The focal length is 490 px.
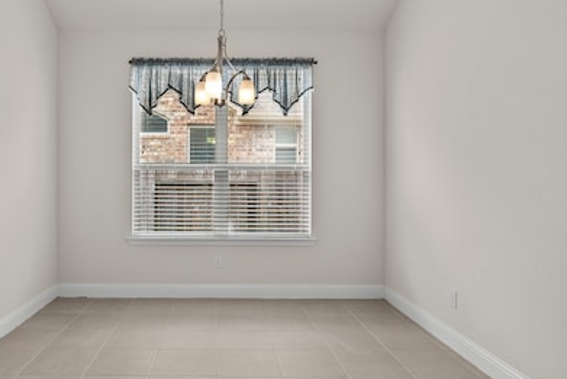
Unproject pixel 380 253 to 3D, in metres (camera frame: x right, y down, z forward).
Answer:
(0.97, 0.66, 5.27)

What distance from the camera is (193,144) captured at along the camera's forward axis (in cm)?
509

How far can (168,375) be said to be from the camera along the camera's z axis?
116 inches

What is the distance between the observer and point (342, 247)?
5216 millimetres

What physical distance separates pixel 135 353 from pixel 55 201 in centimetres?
218

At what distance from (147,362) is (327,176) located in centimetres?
276

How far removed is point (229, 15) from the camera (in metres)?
4.89

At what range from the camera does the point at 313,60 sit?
513 centimetres

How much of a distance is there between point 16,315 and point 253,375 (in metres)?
2.12

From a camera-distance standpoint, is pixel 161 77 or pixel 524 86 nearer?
pixel 524 86

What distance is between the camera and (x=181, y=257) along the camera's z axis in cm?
499

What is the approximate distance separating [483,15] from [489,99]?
0.54 m

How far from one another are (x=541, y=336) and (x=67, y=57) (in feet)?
15.1

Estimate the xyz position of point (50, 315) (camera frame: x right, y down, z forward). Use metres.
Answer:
(-2.07, 1.12, 4.12)

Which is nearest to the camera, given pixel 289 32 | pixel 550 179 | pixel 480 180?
pixel 550 179

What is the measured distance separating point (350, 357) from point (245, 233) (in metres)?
2.01

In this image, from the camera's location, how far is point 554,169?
267 centimetres

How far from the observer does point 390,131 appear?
5079 millimetres

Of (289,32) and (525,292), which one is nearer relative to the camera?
(525,292)

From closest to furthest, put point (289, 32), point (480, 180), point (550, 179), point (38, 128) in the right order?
point (550, 179), point (480, 180), point (38, 128), point (289, 32)

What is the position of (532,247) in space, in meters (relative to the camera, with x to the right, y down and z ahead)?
(1.30, 0.31, 2.83)

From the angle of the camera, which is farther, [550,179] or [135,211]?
[135,211]

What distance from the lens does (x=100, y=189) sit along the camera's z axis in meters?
4.85
